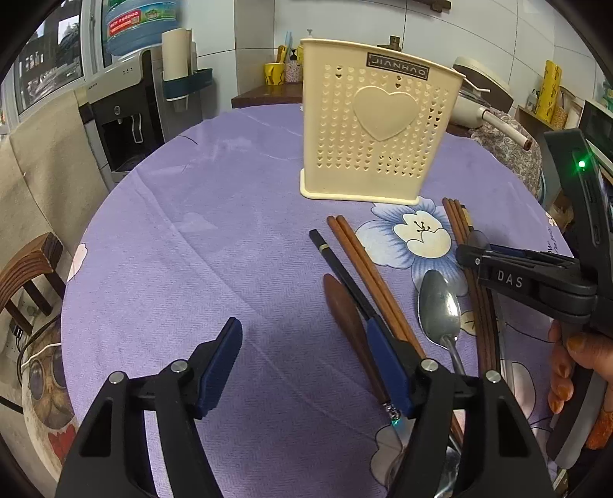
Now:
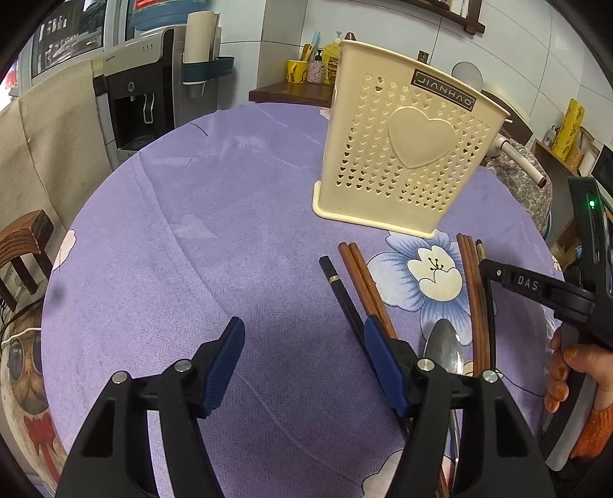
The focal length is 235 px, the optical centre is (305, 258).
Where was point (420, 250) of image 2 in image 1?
[405, 215]
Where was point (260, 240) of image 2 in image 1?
[255, 224]
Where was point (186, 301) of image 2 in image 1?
[194, 283]
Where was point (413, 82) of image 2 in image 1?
[368, 64]
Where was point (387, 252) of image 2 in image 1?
[373, 220]
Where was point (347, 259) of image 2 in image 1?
[336, 230]
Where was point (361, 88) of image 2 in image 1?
[323, 78]
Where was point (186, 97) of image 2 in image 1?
[171, 112]
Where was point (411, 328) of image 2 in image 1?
[403, 284]
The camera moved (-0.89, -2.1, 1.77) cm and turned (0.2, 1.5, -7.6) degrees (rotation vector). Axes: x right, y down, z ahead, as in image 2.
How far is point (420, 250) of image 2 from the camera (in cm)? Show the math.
Same point in image 1: (405, 215)
Lens distortion: too large to triangulate
Estimated depth ≈ 20.5 cm
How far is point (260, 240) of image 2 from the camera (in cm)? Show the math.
Same point in image 1: (255, 224)
Lens distortion: small
Corrected for the turn = (255, 224) rotated by (-0.2, -1.5, 7.6) degrees = (254, 218)
Shift in y = 218 - 240 = -22 px
Pixels from centre = 218 - 258 = -40 px
Depth = (focal length * move down - pixels from centre * move ahead) / shift = (235 * (-2.1) - (-40) * 1.77) / (-22) = (-493.5 - (-70.8)) / (-22) = -422.7 / (-22) = 19.2 cm
